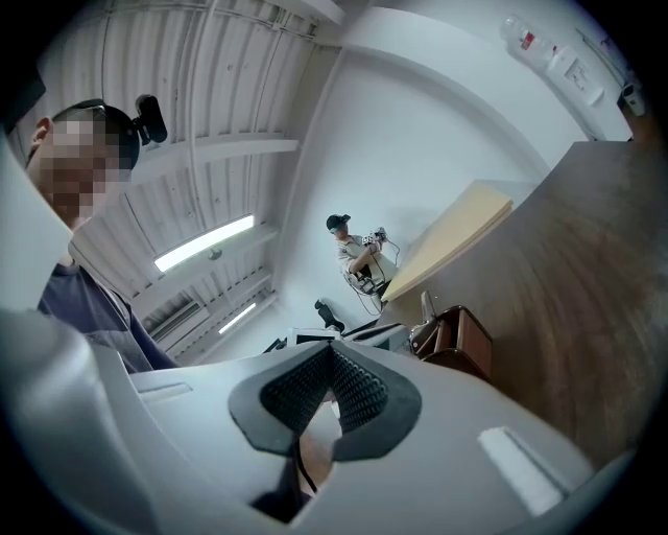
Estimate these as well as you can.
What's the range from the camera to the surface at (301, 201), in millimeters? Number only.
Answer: 2338
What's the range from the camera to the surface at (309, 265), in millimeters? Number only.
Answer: 3057
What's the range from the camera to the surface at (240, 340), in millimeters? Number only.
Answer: 4093
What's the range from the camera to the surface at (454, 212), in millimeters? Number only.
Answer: 1026
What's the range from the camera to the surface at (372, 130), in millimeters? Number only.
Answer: 1315
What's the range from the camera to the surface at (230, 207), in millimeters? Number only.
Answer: 1982
